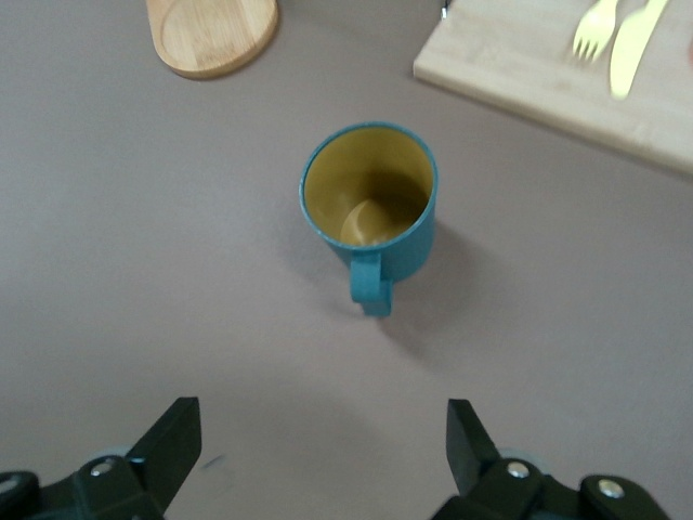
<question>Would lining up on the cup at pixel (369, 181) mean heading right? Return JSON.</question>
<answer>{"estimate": true}</answer>
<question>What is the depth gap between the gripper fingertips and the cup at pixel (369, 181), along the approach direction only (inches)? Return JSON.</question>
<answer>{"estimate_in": 6.1}</answer>
